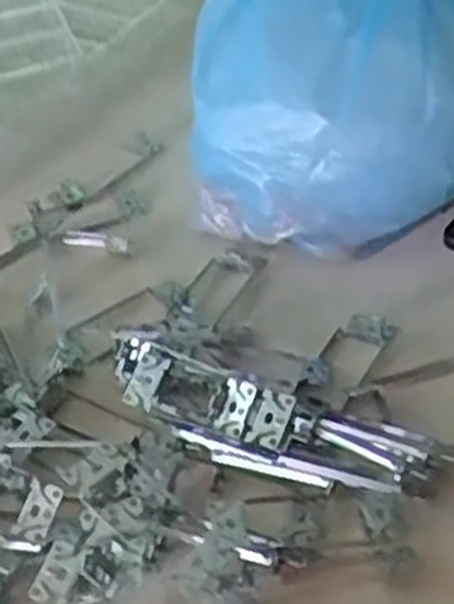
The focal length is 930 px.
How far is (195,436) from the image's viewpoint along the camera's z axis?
1.748 feet

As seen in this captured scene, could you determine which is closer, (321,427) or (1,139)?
(321,427)

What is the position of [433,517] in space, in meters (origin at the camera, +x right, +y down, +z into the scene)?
(0.112, 0.118, 0.492)

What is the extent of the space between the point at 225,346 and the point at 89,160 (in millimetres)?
276

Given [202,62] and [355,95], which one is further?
[202,62]

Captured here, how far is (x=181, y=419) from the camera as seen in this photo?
0.56 meters

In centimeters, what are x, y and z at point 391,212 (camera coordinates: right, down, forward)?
(11.5, -6.3, 64.5)

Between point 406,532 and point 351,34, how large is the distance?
1.093 ft

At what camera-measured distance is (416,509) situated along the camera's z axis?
49.3 centimetres

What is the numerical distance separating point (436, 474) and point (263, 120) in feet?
0.91

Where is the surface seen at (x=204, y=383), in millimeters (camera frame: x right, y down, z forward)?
(-14, 52, 588)

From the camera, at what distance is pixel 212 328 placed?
24.51 inches

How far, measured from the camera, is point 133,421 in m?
0.57

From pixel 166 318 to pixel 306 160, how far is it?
14.3 cm

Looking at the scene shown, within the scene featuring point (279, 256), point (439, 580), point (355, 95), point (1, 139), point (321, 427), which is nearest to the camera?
point (439, 580)

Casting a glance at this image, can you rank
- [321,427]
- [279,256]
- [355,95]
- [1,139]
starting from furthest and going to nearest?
[1,139]
[279,256]
[355,95]
[321,427]

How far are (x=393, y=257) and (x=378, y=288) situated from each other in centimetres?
2.4

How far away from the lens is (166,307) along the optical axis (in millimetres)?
640

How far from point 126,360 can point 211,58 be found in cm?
23.7

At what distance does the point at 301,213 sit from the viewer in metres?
0.65

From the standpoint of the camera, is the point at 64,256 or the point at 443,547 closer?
the point at 443,547

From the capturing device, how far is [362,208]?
64.2 centimetres

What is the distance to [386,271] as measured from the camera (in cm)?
64.7
